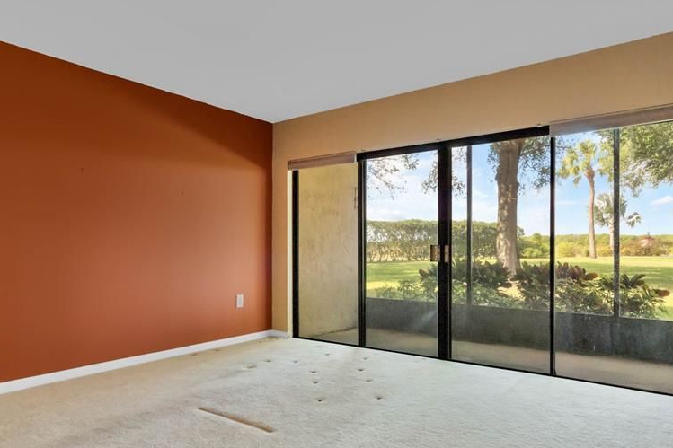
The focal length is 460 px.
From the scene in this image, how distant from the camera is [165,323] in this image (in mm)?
4093

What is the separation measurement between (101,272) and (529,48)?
11.9ft

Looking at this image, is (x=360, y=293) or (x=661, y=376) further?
(x=360, y=293)

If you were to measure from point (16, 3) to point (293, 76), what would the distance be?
1.86m

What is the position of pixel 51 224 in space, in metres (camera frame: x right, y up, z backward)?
(-2.07, 0.00, -3.41)

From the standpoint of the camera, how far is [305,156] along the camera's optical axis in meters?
4.96

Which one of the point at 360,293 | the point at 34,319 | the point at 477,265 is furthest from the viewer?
the point at 360,293

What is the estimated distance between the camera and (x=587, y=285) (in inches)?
135

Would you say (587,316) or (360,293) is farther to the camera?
(360,293)

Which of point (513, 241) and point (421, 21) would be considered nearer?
point (421, 21)

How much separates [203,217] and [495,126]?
2.75 meters

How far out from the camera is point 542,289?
141 inches

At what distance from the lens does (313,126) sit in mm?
4922

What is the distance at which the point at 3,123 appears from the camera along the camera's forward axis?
3200 mm

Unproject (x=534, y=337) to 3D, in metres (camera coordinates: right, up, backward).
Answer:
(1.60, -0.92, -3.68)

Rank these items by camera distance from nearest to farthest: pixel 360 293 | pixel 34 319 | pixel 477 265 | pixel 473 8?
1. pixel 473 8
2. pixel 34 319
3. pixel 477 265
4. pixel 360 293

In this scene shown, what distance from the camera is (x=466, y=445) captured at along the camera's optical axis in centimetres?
224

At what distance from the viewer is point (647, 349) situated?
130 inches

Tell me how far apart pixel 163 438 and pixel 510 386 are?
2.29 metres

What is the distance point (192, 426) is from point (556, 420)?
2.04m

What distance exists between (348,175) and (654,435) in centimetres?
328

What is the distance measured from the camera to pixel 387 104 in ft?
14.4

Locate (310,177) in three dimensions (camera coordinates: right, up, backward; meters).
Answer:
(-0.28, 0.50, -5.07)
